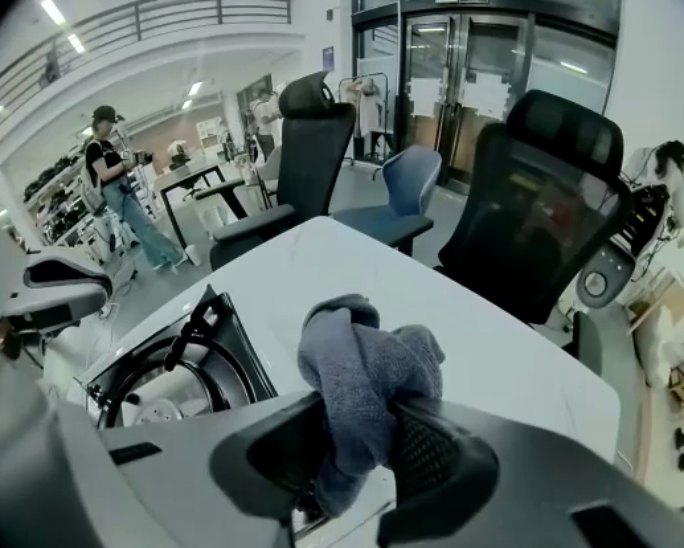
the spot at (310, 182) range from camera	79.3 centimeters.
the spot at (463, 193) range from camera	248.5 centimeters.
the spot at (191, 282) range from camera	151.4 centimeters.
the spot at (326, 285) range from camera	31.2 centimeters.
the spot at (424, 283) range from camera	29.6 centimeters.
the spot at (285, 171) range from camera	93.0 centimeters.
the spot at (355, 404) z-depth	6.9 centimeters.
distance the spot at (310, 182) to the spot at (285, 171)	24.0 centimeters.
